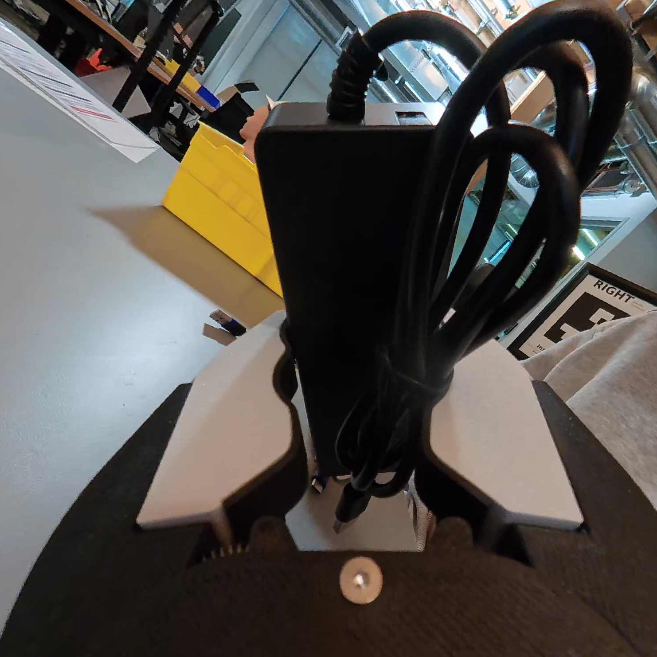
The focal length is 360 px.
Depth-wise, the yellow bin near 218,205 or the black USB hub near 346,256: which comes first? The black USB hub
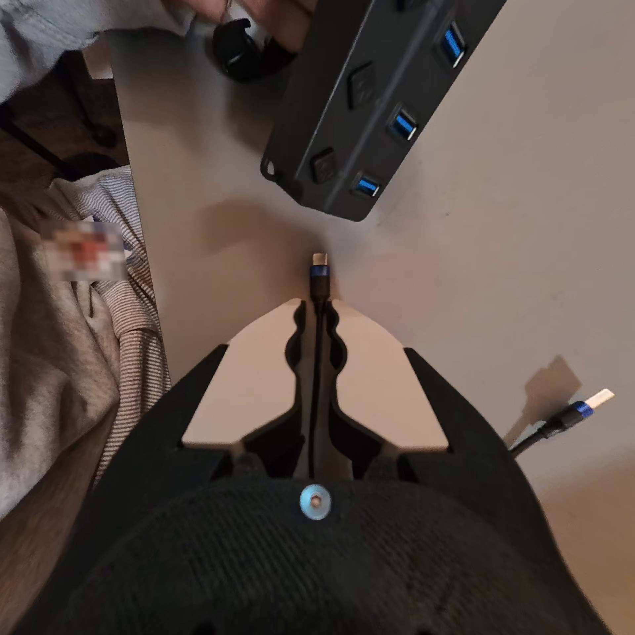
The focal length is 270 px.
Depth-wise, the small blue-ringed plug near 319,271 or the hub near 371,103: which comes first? The hub
